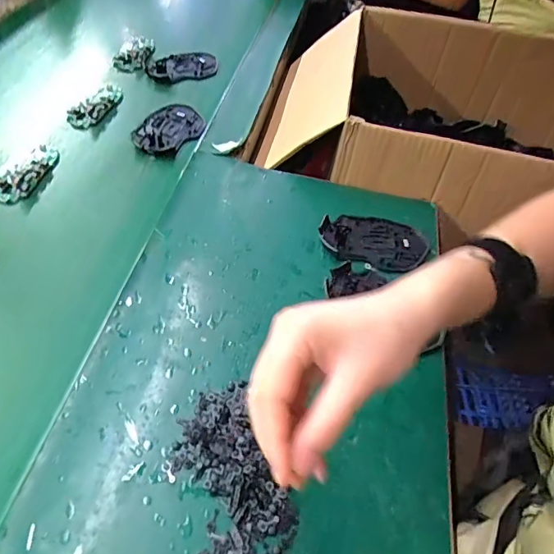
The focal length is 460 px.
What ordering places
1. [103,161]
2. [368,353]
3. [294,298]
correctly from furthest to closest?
[103,161] → [294,298] → [368,353]

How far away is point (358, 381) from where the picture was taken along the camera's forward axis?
25.0 cm

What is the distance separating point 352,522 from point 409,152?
39.5 cm

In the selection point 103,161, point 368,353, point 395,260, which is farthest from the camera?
point 103,161

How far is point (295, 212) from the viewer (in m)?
0.518

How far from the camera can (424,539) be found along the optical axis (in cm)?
32.1

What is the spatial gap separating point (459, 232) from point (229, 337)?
327 millimetres

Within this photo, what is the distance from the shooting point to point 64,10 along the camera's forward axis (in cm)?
87.8

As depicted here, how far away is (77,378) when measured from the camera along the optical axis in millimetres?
367

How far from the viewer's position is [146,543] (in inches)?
11.85

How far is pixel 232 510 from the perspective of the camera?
31.5cm

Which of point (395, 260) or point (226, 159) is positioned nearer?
point (395, 260)

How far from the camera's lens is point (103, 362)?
0.378 meters

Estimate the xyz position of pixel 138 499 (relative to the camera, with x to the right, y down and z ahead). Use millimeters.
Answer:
(-96, 154, 317)

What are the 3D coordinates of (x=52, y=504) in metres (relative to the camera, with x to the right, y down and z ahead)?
(-0.151, 0.153, 0.307)

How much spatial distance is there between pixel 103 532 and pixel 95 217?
0.340 meters

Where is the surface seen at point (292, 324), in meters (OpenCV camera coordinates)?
(0.009, 0.027, 0.260)

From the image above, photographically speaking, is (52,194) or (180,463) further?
(52,194)

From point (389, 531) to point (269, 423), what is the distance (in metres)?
0.154

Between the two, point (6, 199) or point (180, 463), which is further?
point (6, 199)

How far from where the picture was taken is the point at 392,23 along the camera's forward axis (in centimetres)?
75.9

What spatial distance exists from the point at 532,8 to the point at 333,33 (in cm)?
182.9

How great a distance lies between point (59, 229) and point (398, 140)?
1.294ft
